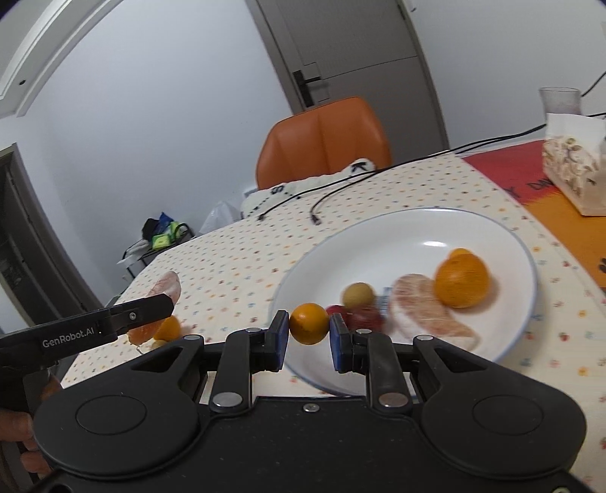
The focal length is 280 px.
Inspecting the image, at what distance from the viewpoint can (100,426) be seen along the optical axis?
1.46 inches

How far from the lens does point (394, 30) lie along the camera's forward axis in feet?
4.06

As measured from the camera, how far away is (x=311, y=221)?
44.5cm

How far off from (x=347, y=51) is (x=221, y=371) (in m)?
1.75

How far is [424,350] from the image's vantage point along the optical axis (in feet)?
0.27

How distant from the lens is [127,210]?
188.6 cm

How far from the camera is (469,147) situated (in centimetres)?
47.2

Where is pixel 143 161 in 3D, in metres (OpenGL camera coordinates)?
(-1.202, 0.640, -1.694)

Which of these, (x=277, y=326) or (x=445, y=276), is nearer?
(x=277, y=326)

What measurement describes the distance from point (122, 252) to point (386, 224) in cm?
249.6

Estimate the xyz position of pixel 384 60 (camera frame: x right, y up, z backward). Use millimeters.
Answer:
(422, 1113, -1342)

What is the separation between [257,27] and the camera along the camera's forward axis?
4.132ft

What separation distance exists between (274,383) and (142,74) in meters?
2.07

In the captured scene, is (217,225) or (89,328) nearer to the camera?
(89,328)

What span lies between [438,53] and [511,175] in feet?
4.16

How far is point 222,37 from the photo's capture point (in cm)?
129.4

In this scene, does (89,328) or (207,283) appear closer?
(89,328)
